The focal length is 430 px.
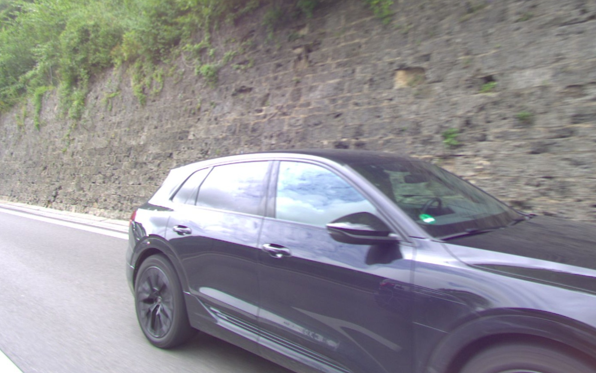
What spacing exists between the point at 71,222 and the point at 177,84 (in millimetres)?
5086

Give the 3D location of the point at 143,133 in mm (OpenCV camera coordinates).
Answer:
(-4383, -1467, 12116)

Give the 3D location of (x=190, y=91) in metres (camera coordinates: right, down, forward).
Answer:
(-2.70, -2.33, 10.75)

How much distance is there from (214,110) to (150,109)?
3.14 m

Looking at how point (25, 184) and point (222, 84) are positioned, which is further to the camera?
point (25, 184)

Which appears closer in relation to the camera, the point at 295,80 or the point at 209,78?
the point at 295,80

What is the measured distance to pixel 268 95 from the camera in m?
8.76

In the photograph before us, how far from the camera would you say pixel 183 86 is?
437 inches

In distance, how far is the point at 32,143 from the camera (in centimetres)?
1945

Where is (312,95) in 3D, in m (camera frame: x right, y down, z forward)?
(0.28, -1.64, 7.87)

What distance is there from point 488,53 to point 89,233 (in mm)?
9166

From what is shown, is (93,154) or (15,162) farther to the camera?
(15,162)

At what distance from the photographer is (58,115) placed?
693 inches

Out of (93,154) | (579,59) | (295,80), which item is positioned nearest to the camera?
(579,59)

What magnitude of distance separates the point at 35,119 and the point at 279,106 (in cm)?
1604

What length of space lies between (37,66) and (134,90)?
648 inches

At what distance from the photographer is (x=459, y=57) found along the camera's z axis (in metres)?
6.03

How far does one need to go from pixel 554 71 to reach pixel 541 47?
0.38 meters

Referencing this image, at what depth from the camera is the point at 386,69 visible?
6.84m

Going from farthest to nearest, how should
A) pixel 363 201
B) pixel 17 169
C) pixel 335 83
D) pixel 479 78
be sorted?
pixel 17 169
pixel 335 83
pixel 479 78
pixel 363 201

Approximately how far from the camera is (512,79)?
5.49m

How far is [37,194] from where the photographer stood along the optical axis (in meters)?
17.3

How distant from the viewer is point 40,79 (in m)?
21.4
